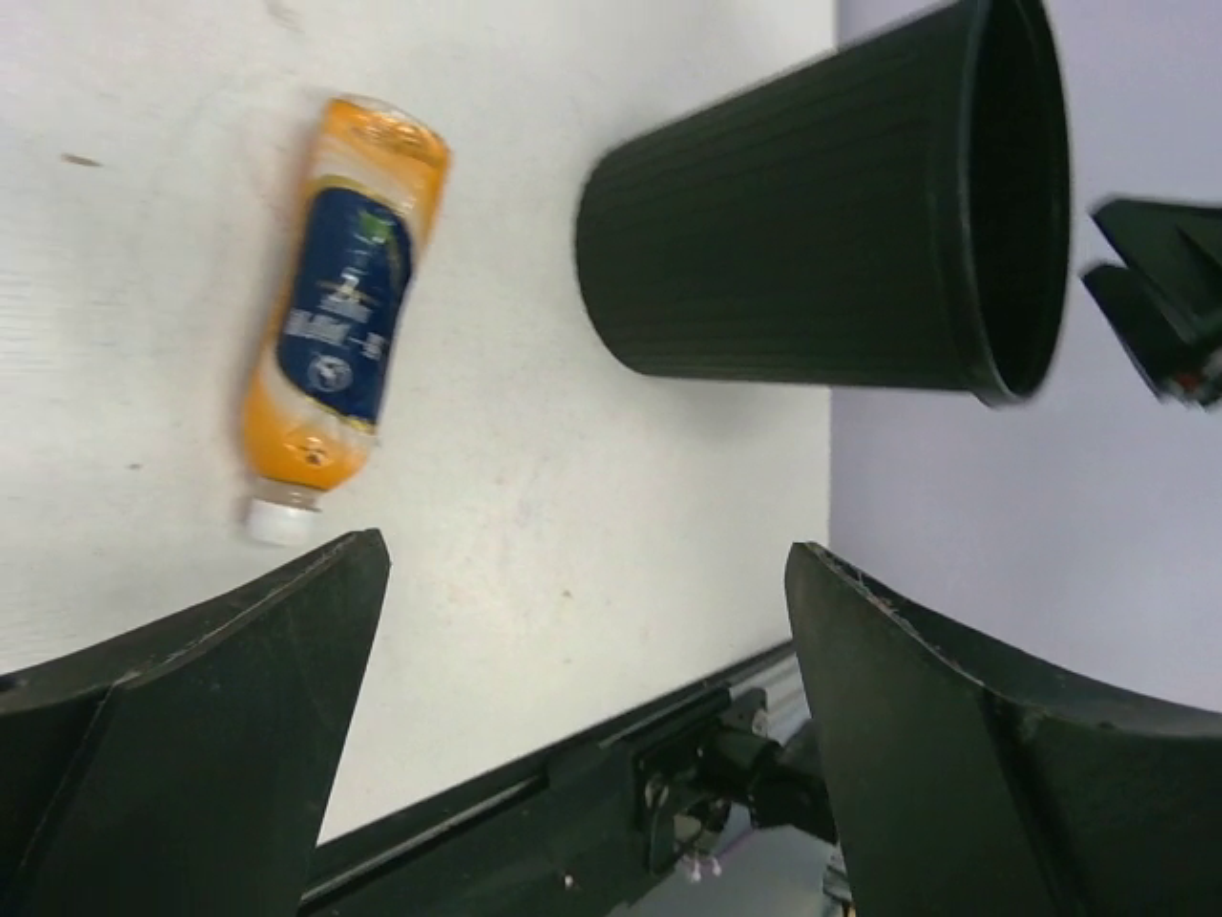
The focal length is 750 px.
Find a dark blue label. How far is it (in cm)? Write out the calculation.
Position in the image: (354, 266)
Opposite edges: (321, 404), (369, 199)
Size in the image = √((369 - 321)² + (404 - 199)²) = 211 px
Physical size ≈ 9.9 cm
Depth = focal length · physical size / size in the image = 750 · 9.9 / 211 = 35.2 cm
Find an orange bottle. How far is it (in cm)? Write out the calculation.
Position in the image: (375, 180)
Opposite edges: (277, 540), (394, 109)
Size in the image = √((394 - 277)² + (540 - 109)²) = 447 px
Physical size ≈ 21.3 cm
Depth = focal length · physical size / size in the image = 750 · 21.3 / 447 = 35.7 cm
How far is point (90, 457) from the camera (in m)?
0.32
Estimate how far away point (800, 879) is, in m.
0.84
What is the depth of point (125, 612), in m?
0.33
